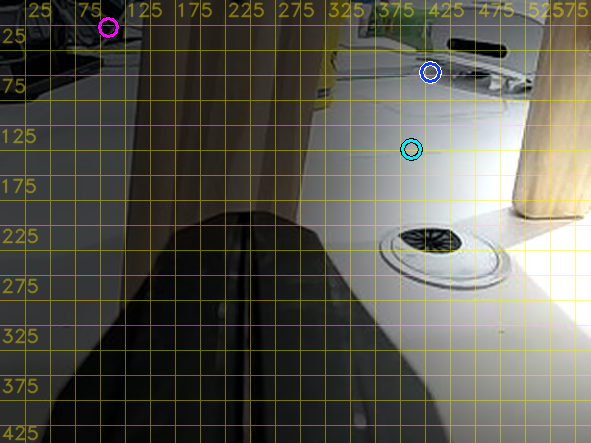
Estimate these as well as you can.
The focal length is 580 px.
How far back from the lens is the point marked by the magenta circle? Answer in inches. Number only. 30.7
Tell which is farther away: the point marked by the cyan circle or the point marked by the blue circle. point marked by the blue circle
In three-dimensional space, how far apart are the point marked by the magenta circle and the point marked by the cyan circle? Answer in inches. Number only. 21.3
